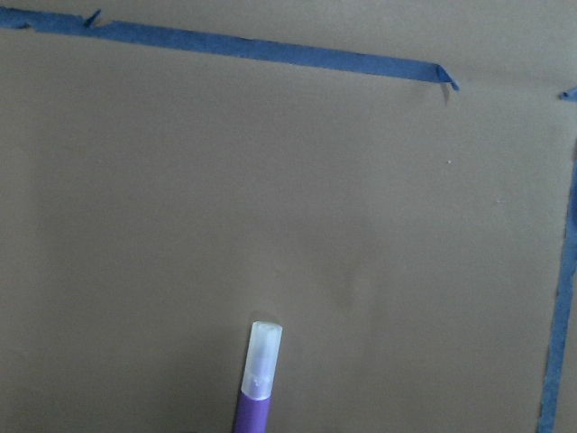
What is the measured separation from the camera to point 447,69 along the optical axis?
0.222 meters

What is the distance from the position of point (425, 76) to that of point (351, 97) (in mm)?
42

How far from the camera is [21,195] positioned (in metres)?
0.207

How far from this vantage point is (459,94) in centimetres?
22.3

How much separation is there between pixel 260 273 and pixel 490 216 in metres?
0.130

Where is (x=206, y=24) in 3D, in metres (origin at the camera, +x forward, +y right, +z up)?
(0.210, -0.042, 0.096)

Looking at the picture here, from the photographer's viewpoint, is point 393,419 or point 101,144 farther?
point 393,419

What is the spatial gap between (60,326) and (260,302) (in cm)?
10.2

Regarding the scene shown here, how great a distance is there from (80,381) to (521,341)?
24.0cm

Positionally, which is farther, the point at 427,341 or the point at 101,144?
the point at 427,341

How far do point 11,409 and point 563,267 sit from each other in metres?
0.306

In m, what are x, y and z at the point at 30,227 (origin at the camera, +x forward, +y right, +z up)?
(0.208, -0.130, -0.006)

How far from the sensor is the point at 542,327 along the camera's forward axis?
0.236 metres

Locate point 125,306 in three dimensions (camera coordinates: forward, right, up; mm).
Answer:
(214, -84, -47)

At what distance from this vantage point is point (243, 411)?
8.59 inches

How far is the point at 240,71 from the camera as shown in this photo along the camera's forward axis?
0.698 feet

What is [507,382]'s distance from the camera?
236 millimetres

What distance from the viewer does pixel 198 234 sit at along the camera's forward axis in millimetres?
216

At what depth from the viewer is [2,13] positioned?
0.201 meters

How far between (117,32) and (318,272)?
15.9 centimetres
